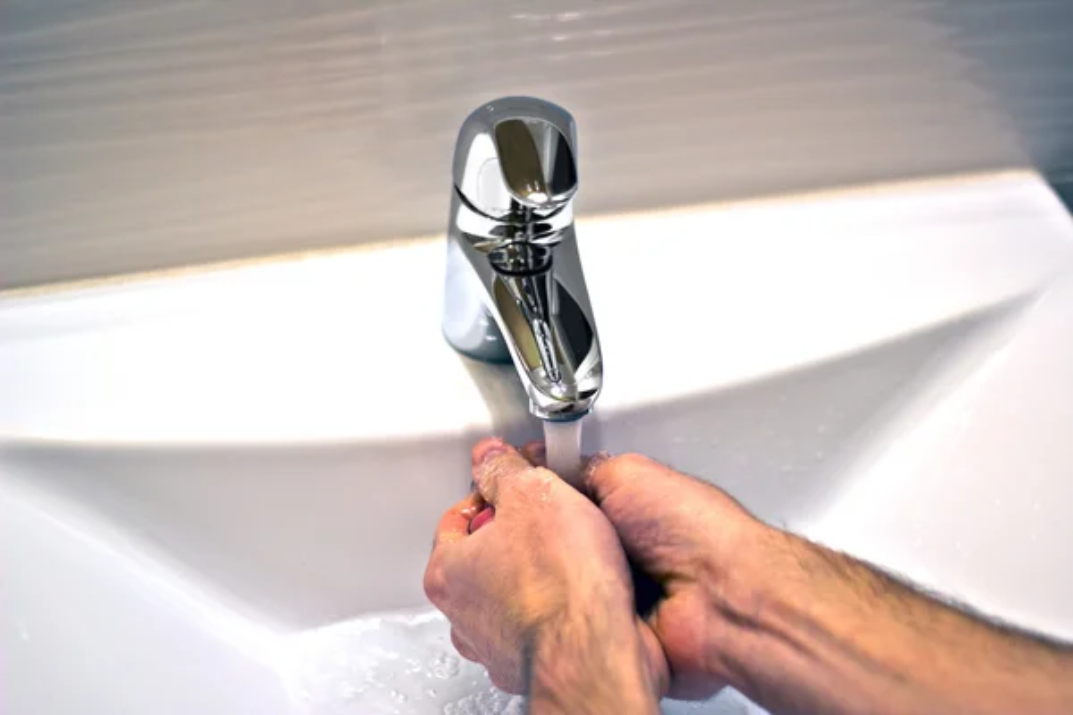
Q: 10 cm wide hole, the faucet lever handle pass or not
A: yes
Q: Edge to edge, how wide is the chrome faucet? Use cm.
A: around 5.8 cm
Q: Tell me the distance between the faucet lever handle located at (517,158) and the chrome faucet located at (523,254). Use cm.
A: around 5.6 cm
